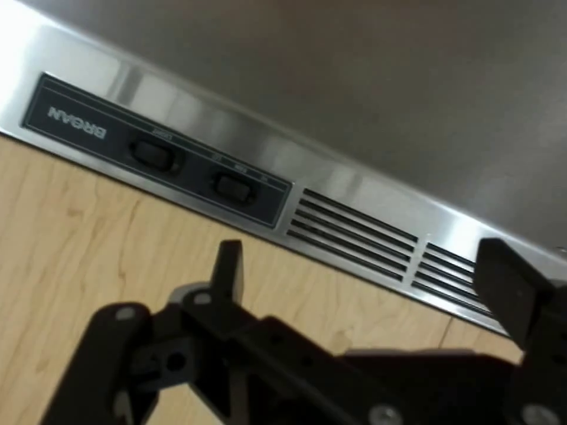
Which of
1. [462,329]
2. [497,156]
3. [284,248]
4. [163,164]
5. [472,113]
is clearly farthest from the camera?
[462,329]

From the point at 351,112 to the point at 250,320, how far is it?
140 mm

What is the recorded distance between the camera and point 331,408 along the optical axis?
7.2 centimetres

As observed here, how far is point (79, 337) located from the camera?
9.30 inches

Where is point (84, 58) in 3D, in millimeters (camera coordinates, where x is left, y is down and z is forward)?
(103, -80, 224)

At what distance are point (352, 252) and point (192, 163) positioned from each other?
109 millimetres

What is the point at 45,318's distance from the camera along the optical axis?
0.232m

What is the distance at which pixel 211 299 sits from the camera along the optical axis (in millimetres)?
116

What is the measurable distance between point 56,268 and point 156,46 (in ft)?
0.419

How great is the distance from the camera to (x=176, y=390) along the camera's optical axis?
246 millimetres

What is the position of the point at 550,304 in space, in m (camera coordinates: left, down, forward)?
(-0.072, 0.025, 0.117)

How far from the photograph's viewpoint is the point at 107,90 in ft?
0.747

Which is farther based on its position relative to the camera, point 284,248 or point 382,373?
point 284,248

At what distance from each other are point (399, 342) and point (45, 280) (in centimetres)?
21.2

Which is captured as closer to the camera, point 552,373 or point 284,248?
point 552,373

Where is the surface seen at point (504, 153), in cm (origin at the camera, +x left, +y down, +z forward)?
(-10.4, -2.8, 20.4)

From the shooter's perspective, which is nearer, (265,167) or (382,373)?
(382,373)

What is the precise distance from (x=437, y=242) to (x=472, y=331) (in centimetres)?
6.7

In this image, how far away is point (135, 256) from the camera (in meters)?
0.240

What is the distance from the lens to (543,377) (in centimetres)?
7.9

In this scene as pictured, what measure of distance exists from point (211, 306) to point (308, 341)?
0.032 m

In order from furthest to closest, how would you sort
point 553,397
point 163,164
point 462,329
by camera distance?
point 462,329, point 163,164, point 553,397

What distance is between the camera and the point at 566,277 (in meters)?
0.297
